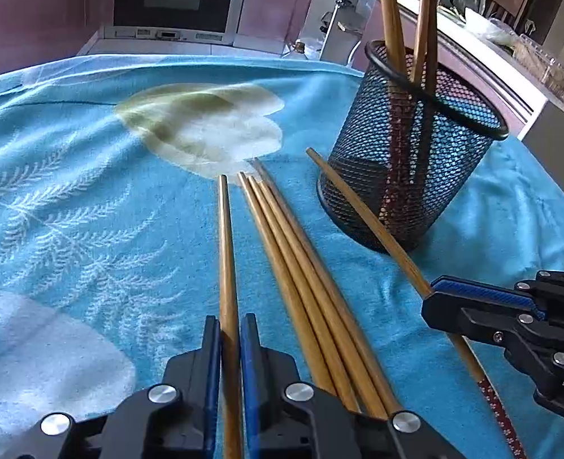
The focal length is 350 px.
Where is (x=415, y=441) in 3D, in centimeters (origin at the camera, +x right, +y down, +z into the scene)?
(3.1, 4.5, 6.2)

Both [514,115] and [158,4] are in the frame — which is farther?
[158,4]

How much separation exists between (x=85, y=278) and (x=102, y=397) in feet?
0.183

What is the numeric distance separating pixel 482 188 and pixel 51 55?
1662 millimetres

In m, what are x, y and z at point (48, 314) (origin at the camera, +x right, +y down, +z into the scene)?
(-0.098, 0.037, 0.121)

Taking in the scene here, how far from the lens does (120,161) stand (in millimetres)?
187

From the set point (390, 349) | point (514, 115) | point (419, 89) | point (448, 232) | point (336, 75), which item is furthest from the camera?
point (514, 115)

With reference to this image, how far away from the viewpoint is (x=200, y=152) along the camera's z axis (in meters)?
0.213

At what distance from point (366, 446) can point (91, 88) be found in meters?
0.277

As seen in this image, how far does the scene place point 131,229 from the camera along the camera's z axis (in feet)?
0.532

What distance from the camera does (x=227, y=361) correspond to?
0.116 m

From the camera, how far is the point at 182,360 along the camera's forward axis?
0.093 meters

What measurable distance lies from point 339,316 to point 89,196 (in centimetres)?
14.3

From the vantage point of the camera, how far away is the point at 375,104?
161 mm

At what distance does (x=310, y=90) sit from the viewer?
30.6 centimetres

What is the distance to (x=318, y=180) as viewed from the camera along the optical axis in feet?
0.733

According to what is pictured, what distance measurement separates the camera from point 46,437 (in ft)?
0.171

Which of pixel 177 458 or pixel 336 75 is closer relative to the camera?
pixel 177 458

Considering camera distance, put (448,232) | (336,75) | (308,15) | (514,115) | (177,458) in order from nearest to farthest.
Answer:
(177,458)
(448,232)
(336,75)
(514,115)
(308,15)

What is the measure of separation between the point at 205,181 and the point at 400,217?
0.113 meters

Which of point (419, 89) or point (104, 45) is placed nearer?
point (419, 89)

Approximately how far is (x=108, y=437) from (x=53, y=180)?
0.525ft

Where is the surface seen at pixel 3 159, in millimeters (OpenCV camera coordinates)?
(-167, -45, 159)
